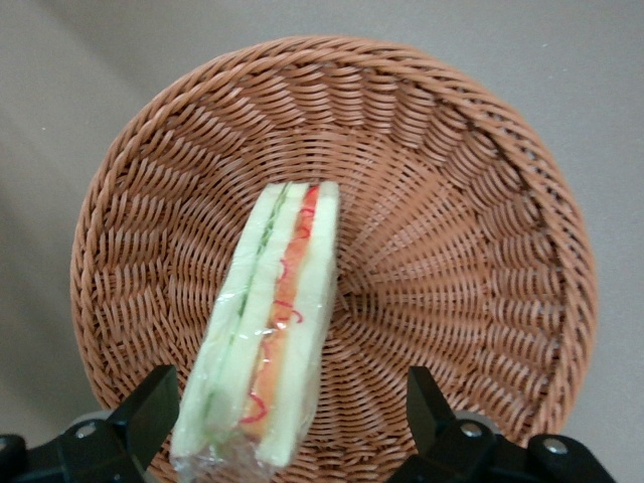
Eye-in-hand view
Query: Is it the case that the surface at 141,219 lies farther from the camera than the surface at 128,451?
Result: yes
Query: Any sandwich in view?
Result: yes
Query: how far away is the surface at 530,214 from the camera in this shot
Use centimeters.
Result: about 20.2 centimeters
